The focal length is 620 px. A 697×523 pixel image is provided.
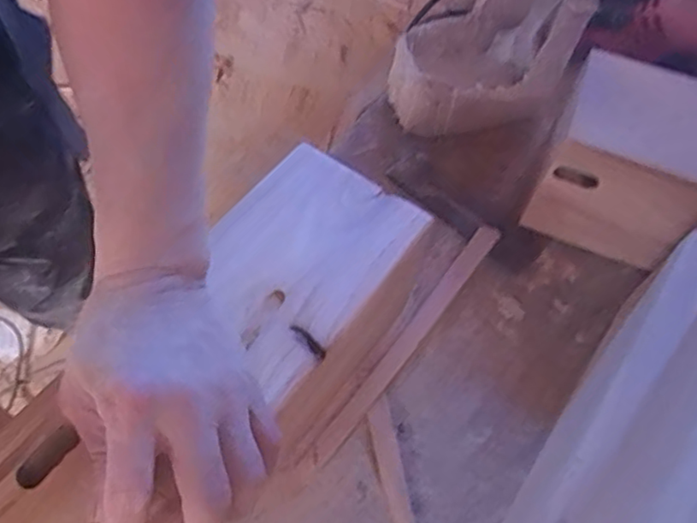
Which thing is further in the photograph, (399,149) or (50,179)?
(399,149)

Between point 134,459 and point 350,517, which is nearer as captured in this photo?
point 134,459

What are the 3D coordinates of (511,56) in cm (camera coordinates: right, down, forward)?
(16.5, -20.8, 64.3)

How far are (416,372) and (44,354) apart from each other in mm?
954

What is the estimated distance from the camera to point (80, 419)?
30.2 centimetres

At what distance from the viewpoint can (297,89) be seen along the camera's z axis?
169.1 centimetres

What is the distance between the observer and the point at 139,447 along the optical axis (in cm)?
27.7

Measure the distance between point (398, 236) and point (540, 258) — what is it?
0.652 ft

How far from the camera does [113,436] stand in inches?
10.98

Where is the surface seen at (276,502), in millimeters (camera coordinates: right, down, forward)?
(-50, 169, 432)

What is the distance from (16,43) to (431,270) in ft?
1.262

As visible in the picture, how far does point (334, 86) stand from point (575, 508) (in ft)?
4.949

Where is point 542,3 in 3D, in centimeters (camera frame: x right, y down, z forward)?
(17.9, -23.8, 58.6)

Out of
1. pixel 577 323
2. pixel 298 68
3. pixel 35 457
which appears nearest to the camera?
pixel 35 457

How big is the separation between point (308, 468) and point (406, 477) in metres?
0.072

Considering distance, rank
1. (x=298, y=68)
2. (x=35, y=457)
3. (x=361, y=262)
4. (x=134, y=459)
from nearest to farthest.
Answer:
(x=134, y=459) → (x=35, y=457) → (x=361, y=262) → (x=298, y=68)

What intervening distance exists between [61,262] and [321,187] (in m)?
0.339

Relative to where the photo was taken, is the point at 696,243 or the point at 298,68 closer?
the point at 696,243

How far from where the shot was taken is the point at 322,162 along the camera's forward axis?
0.451 meters

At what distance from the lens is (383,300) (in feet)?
1.704

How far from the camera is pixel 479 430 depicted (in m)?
0.482

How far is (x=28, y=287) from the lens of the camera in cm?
63.9

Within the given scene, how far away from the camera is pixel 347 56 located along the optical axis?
1.760 meters
